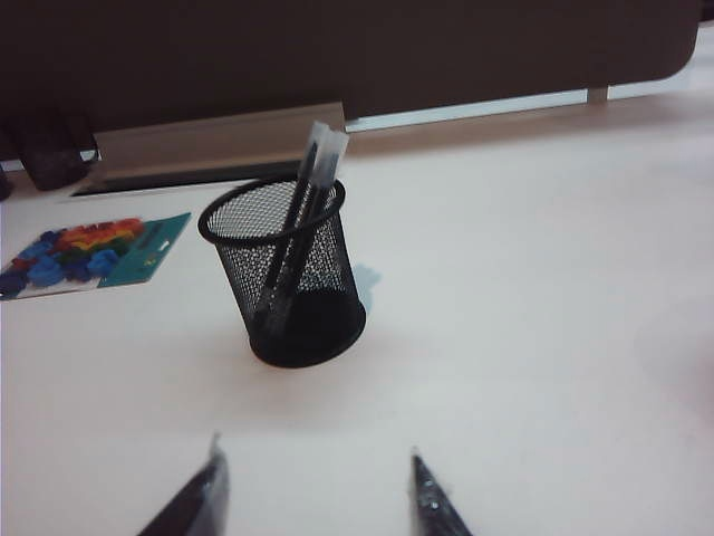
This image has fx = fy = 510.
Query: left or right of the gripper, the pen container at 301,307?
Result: left
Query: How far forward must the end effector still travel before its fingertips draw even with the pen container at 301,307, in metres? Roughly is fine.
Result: 0.19
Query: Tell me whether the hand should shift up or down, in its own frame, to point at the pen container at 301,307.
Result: down
